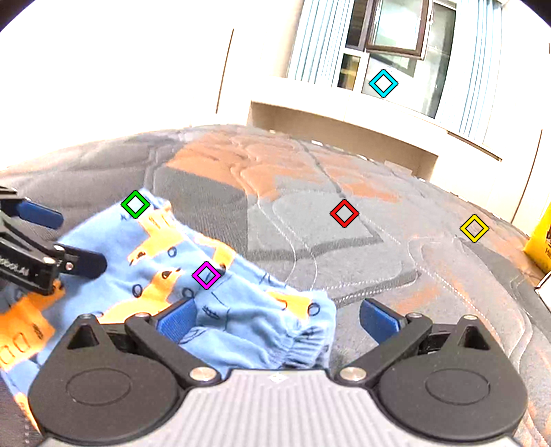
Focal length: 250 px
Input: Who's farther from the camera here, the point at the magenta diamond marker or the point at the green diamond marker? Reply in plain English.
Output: That would be the point at the green diamond marker.
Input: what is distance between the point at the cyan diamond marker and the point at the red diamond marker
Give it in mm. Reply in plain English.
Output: Around 2227 millimetres.
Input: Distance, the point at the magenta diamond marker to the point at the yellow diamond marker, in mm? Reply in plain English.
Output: It comes to 779 millimetres.
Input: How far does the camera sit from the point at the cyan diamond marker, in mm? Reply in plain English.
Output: About 1927 millimetres from the camera.
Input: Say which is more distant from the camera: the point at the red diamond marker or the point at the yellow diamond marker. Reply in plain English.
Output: The point at the yellow diamond marker lies farther out.
